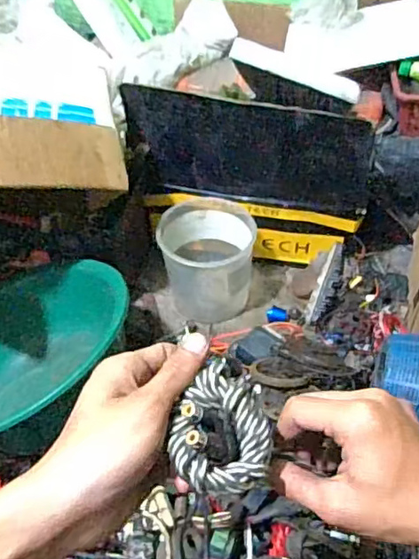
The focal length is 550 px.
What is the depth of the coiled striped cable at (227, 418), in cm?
30.7
